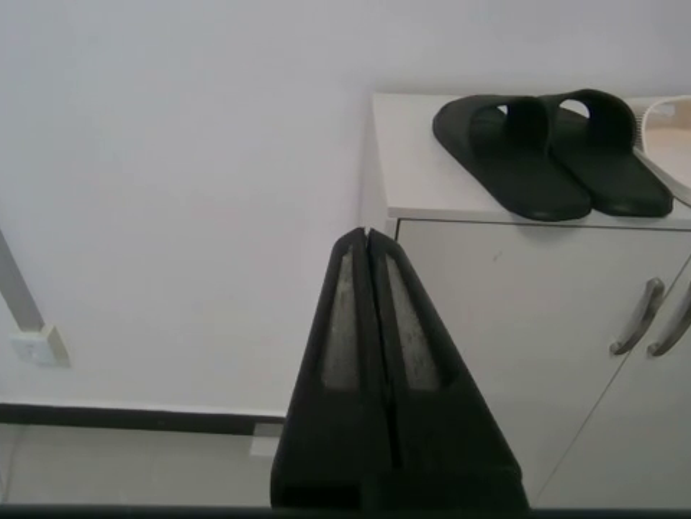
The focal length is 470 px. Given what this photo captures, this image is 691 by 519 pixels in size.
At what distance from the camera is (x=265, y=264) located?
626 millimetres

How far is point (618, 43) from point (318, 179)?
1.136 ft

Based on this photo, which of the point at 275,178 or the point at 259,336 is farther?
the point at 259,336

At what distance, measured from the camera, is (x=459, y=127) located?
0.36 meters

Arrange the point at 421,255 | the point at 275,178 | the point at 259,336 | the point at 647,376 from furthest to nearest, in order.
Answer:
the point at 259,336 → the point at 275,178 → the point at 647,376 → the point at 421,255

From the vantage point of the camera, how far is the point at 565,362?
40.1cm

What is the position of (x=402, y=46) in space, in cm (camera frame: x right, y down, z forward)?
(5.7, -21.8, 48.1)

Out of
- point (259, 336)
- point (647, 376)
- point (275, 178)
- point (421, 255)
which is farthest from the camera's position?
point (259, 336)

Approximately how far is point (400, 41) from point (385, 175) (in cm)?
21.8

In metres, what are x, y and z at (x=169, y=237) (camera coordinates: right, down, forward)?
(-0.231, -0.030, 0.598)

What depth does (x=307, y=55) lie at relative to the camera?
480mm

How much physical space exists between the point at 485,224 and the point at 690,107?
22.8cm

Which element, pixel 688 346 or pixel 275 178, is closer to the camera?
pixel 688 346

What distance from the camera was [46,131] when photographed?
1.675ft

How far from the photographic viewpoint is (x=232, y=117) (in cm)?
51.1

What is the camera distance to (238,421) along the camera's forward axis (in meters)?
0.82

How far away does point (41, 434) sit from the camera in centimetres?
81.1

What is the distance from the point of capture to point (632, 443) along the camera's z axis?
1.585 ft

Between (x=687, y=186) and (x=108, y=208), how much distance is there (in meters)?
0.59

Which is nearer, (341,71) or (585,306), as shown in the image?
(585,306)

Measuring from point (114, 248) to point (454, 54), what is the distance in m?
0.48

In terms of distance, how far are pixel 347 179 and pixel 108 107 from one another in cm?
27.7

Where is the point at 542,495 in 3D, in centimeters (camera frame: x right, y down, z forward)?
(23.0, 27.7, 55.0)
